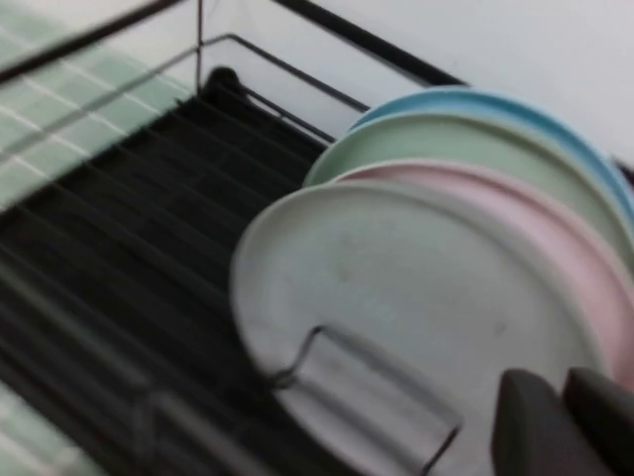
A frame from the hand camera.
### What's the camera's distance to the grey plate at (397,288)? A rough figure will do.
29 cm.

